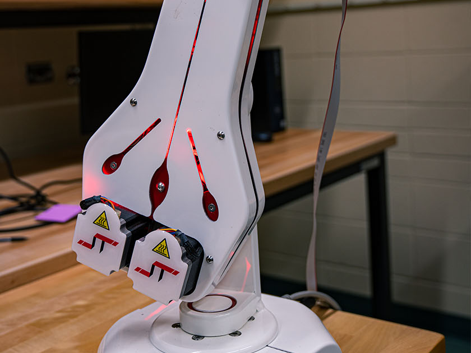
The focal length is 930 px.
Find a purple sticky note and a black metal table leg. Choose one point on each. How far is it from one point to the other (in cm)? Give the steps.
Purple sticky note: pixel (59, 213), depth ≈ 124.5 cm
Black metal table leg: pixel (378, 237), depth ≈ 171.8 cm
Gap across the image ≈ 52.4 cm
Depth gap = 171.8 - 124.5 = 47.3 cm
Straight-line distance = sqrt(gap across the image^2 + depth gap^2) = sqrt(52.4^2 + 47.3^2) = 70.6 cm
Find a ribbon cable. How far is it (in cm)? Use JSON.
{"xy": [333, 88], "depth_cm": 79.7}
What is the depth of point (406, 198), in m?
1.887
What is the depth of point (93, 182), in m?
0.759
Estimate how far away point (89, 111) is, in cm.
167.0
